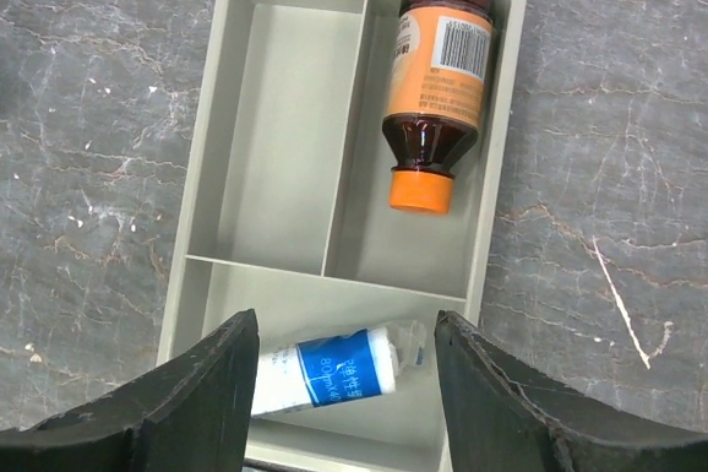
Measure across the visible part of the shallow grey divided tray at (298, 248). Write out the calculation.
True span: about 14.1 cm
Opposite edges: (193, 147), (494, 193)
Apparent span = sqrt((494 - 193)^2 + (193 - 147)^2) = 304 px
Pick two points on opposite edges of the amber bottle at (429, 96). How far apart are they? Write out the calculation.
True span: about 4.1 cm
Opposite edges: (389, 91), (481, 104)
Apparent span = sqrt((481 - 389)^2 + (104 - 91)^2) = 93 px
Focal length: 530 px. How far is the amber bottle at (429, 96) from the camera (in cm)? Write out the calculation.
Depth = focal length * true span / apparent span = 530 * 4.1 / 93 = 23.4 cm
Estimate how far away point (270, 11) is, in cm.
28.2
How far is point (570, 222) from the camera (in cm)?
26.5
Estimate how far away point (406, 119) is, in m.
0.23
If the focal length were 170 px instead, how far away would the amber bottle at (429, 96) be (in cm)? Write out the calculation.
Depth = focal length * true span / apparent span = 170 * 4.1 / 93 = 7.5 cm
